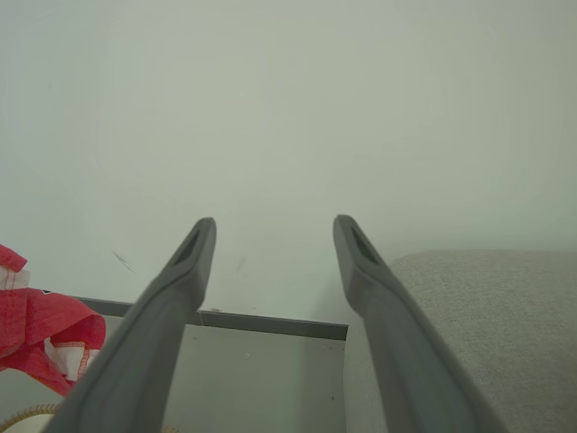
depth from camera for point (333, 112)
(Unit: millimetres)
402 millimetres

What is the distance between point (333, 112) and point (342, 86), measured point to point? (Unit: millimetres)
34 millimetres

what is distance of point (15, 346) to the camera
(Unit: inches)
8 inches

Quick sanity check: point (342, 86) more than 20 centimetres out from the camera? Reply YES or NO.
YES

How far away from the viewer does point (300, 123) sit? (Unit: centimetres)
41 centimetres

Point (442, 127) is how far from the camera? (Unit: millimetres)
400 millimetres

